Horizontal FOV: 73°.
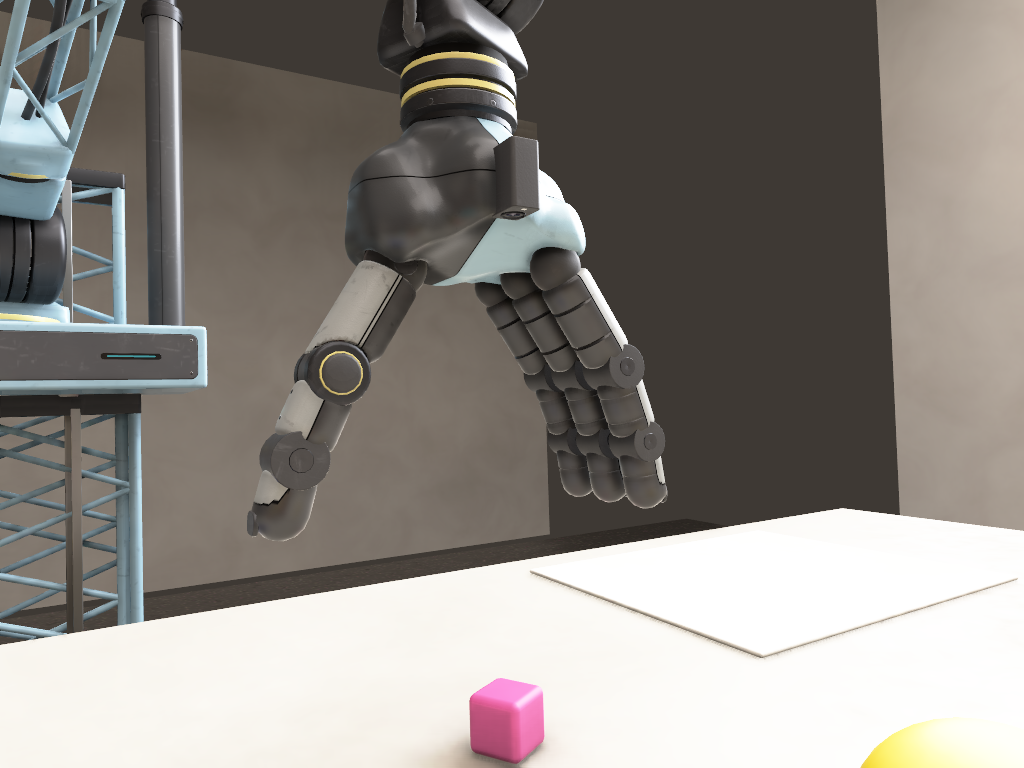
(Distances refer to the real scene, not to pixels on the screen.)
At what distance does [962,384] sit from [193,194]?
4.143 meters

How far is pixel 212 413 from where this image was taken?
4.252m

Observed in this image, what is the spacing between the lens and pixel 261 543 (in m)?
4.365

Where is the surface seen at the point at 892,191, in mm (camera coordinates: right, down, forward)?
(1530, -774, 2799)

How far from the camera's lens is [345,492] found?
182.86 inches

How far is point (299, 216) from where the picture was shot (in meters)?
4.564

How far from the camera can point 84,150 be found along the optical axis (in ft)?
13.019

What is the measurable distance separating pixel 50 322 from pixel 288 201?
3.983 metres

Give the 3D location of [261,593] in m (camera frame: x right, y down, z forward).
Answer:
(-1.415, 1.183, 3.932)

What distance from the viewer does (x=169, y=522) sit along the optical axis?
13.485 ft

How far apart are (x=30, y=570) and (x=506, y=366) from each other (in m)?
3.200

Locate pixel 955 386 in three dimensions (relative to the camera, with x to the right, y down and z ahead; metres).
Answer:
(1.656, 0.009, 2.600)

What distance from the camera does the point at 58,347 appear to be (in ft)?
2.685

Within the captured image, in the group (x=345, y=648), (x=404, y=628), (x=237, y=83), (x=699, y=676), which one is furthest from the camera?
(x=237, y=83)

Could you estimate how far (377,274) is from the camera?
12.60 inches

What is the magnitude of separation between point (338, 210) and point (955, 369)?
12.115 feet

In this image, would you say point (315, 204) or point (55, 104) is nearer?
point (55, 104)

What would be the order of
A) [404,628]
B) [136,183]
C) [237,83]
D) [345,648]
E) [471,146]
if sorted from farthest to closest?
[237,83], [136,183], [404,628], [345,648], [471,146]

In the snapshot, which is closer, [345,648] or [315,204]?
[345,648]

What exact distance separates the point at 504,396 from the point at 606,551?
4470 millimetres

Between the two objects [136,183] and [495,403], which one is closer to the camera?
[136,183]

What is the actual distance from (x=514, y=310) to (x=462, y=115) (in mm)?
109

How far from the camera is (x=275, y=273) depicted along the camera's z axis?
4473 mm
